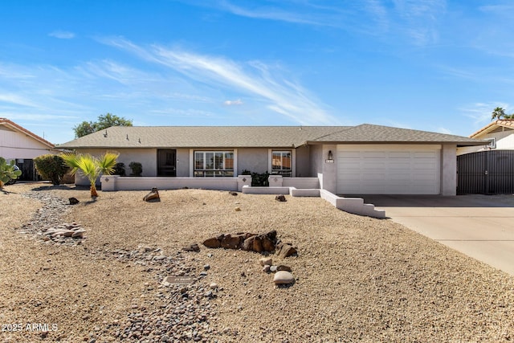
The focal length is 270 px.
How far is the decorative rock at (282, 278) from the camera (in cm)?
475.0
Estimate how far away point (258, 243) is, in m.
6.04
